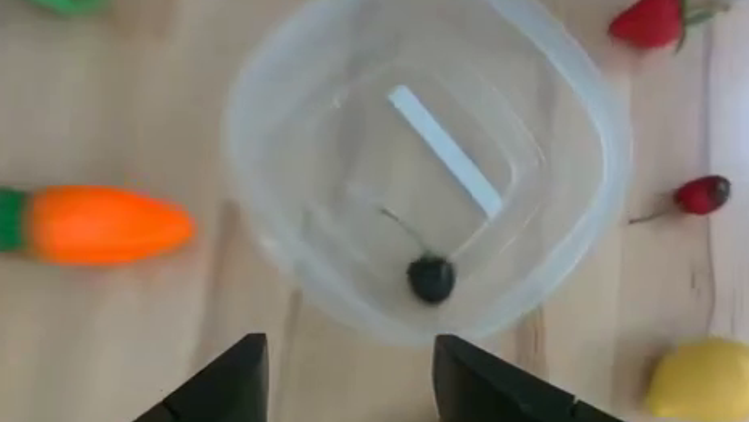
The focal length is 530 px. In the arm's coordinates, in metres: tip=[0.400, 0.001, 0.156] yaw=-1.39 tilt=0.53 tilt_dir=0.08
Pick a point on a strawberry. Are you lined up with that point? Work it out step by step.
Strawberry: at (653, 18)
Where the gripper would land: (317, 356)
Error right in the picture: about 0.186 m
Error up in the picture: about 0.184 m
Picture right, in the arm's axes = (cos(yaw), sin(yaw)) = (cos(-1.39), sin(-1.39)) = (0.180, -0.984)
Picture up, in the arm's axes = (-sin(yaw), cos(yaw)) = (0.984, 0.180)
Move = error right * picture right + error up * picture up = 0.186 * (0.180, -0.984) + 0.184 * (0.984, 0.180) = (0.215, -0.150) m
Target = tip + move = (0.400, 0.001) + (0.215, -0.150) = (0.615, -0.149) m
Distance to move = sqrt(0.215^2 + (-0.150)^2) = 0.262 m
Lined up (within 0.02 m)? 0.262 >= 0.02, so no
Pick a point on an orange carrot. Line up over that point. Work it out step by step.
Orange carrot: at (92, 223)
Where the gripper would land: (317, 356)
Error right in the picture: about -0.102 m
Error up in the picture: about 0.058 m
Picture right, in the arm's axes = (cos(yaw), sin(yaw)) = (cos(-1.39), sin(-1.39)) = (0.180, -0.984)
Picture up, in the arm's axes = (-sin(yaw), cos(yaw)) = (0.984, 0.180)
Move = error right * picture right + error up * picture up = -0.102 * (0.180, -0.984) + 0.058 * (0.984, 0.180) = (0.039, 0.111) m
Target = tip + move = (0.400, 0.001) + (0.039, 0.111) = (0.439, 0.112) m
Distance to move = sqrt(0.039^2 + 0.111^2) = 0.118 m
Lined up before the move (within 0.02 m)? 0.118 >= 0.02, so no
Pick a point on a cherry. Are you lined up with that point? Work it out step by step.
Cherry: at (701, 195)
Where the gripper would land: (317, 356)
Error right in the picture: about 0.210 m
Error up in the picture: about 0.086 m
Picture right, in the arm's axes = (cos(yaw), sin(yaw)) = (cos(-1.39), sin(-1.39)) = (0.180, -0.984)
Picture up, in the arm's axes = (-sin(yaw), cos(yaw)) = (0.984, 0.180)
Move = error right * picture right + error up * picture up = 0.210 * (0.180, -0.984) + 0.086 * (0.984, 0.180) = (0.122, -0.191) m
Target = tip + move = (0.400, 0.001) + (0.122, -0.191) = (0.522, -0.190) m
Distance to move = sqrt(0.122^2 + (-0.191)^2) = 0.227 m
Lined up (within 0.02 m)? 0.227 >= 0.02, so no
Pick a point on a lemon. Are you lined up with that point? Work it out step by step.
Lemon: at (709, 380)
Where the gripper would land: (317, 356)
Error right in the picture: about 0.195 m
Error up in the picture: about -0.013 m
Picture right, in the arm's axes = (cos(yaw), sin(yaw)) = (cos(-1.39), sin(-1.39)) = (0.180, -0.984)
Picture up, in the arm's axes = (-sin(yaw), cos(yaw)) = (0.984, 0.180)
Move = error right * picture right + error up * picture up = 0.195 * (0.180, -0.984) + (-0.013) * (0.984, 0.180) = (0.022, -0.194) m
Target = tip + move = (0.400, 0.001) + (0.022, -0.194) = (0.422, -0.193) m
Distance to move = sqrt(0.022^2 + (-0.194)^2) = 0.195 m
Lined up (within 0.02 m)? 0.195 >= 0.02, so no
